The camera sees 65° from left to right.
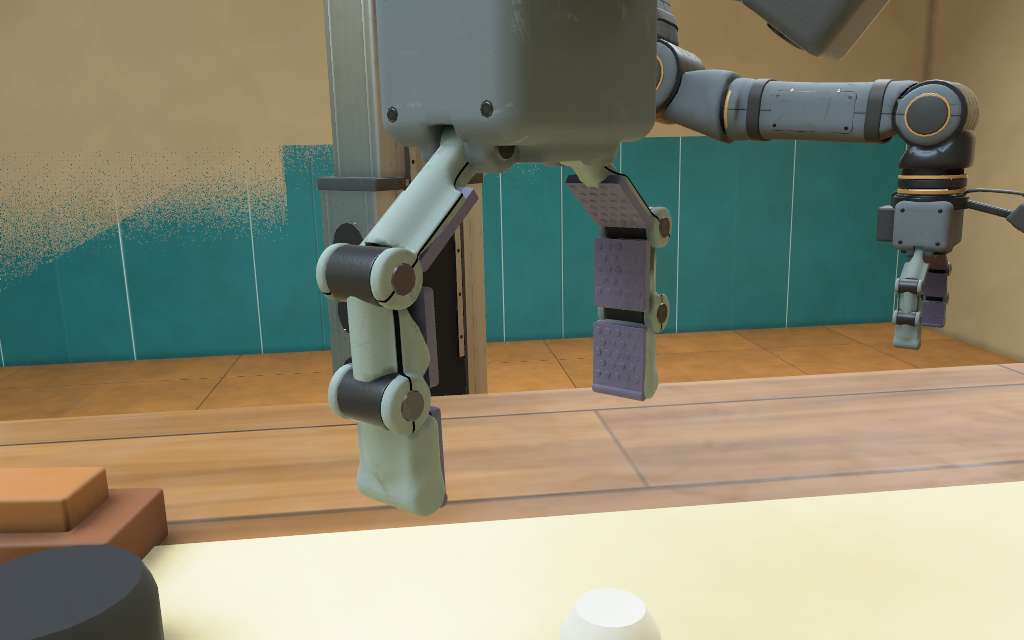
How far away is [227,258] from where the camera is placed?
386.2 cm

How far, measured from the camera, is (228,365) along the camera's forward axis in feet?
12.383

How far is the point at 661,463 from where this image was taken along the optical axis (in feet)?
1.489

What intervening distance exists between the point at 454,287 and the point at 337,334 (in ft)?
0.551

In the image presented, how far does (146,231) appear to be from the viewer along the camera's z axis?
3.793 meters

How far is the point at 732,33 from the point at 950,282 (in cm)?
162.7

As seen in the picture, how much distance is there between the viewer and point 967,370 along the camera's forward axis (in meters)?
0.619

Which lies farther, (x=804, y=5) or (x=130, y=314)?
(x=130, y=314)

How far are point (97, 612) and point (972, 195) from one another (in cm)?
427.2

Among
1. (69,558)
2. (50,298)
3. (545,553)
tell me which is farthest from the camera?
(50,298)

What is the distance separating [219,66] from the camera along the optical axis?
12.078 feet

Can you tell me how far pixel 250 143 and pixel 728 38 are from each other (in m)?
2.344

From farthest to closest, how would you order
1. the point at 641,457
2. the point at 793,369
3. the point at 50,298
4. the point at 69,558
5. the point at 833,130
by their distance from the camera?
the point at 50,298, the point at 793,369, the point at 833,130, the point at 641,457, the point at 69,558

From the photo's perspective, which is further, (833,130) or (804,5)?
(833,130)

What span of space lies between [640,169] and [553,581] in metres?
3.829

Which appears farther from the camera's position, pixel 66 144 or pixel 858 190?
pixel 858 190

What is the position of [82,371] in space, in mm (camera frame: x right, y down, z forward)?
(-1984, 238, 3728)

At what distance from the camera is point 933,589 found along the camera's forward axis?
0.316 meters

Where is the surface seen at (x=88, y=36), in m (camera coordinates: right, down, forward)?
(-1.885, -1.262, 3.592)

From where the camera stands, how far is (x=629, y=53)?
237 mm

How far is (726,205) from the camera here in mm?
4100

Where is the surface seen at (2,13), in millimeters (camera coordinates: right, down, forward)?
(-2230, -1341, 3533)

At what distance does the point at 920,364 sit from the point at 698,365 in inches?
37.72
